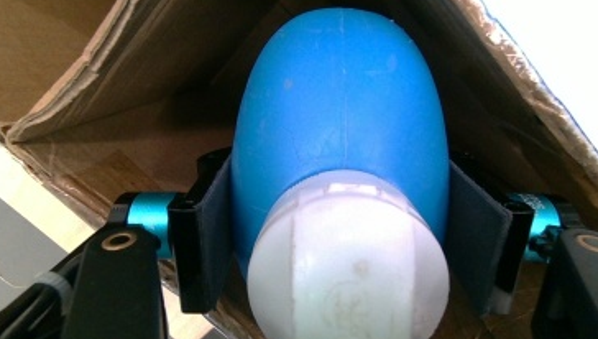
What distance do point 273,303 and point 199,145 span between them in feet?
0.341

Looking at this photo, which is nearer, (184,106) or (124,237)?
(124,237)

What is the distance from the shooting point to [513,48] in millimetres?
71

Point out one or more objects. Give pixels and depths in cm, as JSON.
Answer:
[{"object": "white cap", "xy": [347, 269], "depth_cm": 5.9}, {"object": "blue bulb", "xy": [340, 124], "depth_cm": 8.3}]

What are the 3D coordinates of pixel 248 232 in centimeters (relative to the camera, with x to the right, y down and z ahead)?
(-1.3, 1.6, 9.0)

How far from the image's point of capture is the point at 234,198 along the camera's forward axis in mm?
94

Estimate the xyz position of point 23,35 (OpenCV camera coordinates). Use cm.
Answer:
(-9.0, -4.4, 11.6)

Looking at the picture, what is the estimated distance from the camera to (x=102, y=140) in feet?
0.346

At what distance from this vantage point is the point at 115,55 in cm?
8.2

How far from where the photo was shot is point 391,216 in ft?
0.207

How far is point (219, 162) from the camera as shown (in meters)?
0.098

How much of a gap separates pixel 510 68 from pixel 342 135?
38mm

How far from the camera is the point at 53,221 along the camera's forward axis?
0.302m

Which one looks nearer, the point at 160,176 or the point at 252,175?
the point at 252,175

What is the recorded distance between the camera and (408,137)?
0.086 meters

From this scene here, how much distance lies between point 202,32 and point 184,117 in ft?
0.138

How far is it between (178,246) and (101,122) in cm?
5.8

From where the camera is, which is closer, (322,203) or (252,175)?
(322,203)
